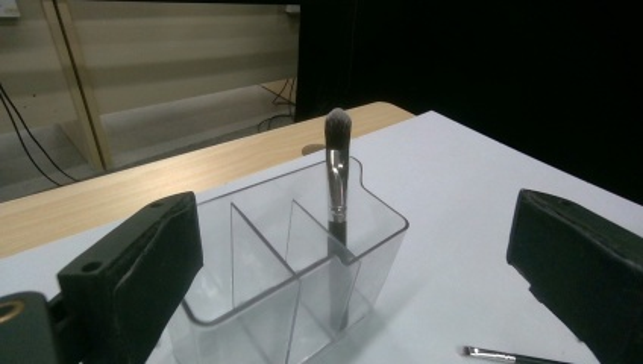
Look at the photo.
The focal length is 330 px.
[INFO] farther item, the surface at x=134, y=67 vs the surface at x=247, y=263: The surface at x=134, y=67.
[INFO] the organizer at x=382, y=251 to the surface at x=97, y=26 dist: 51.1 inches.
[INFO] the surface at x=264, y=217 observed depth: 7.3 inches.
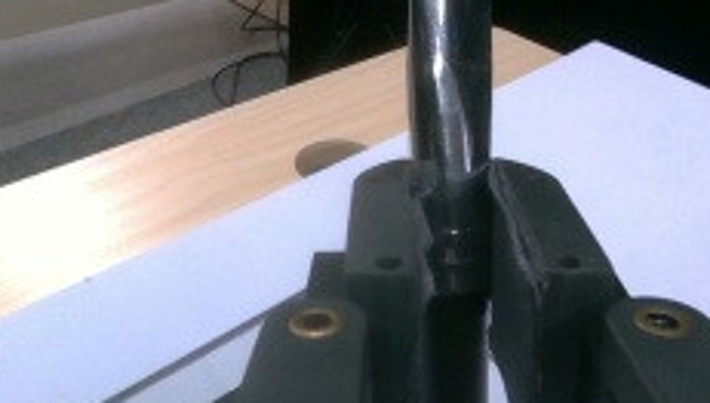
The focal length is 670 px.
[INFO] farther item, the surface at x=391, y=112 vs the surface at x=690, y=56: The surface at x=690, y=56.
[INFO] the surface at x=391, y=112 to the surface at x=690, y=56 dist: 26.9 inches.
[INFO] the surface at x=127, y=272 observed depth: 10.1 inches.
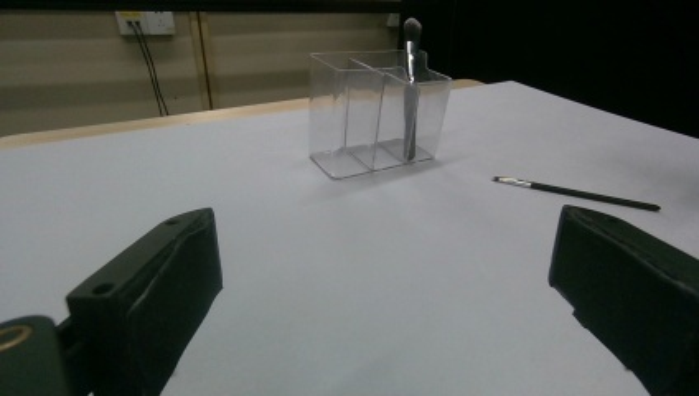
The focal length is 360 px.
[INFO] farther item, the surface at x=541, y=373 vs the box at x=375, y=124: The box at x=375, y=124.
[INFO] the box at x=375, y=124 to the surface at x=266, y=266 dist: 6.3 inches.
[INFO] the surface at x=454, y=71 observed depth: 59.2 inches.
